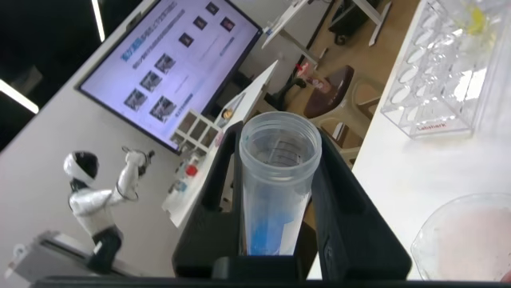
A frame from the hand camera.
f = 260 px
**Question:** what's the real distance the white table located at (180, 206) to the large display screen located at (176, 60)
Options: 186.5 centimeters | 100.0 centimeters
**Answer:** 186.5 centimeters

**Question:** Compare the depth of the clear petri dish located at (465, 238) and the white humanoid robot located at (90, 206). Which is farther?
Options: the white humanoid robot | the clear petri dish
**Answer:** the white humanoid robot

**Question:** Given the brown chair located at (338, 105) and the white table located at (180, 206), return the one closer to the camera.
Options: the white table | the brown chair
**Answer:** the brown chair

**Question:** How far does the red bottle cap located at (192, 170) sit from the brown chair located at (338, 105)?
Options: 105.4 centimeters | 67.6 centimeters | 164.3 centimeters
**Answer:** 105.4 centimeters

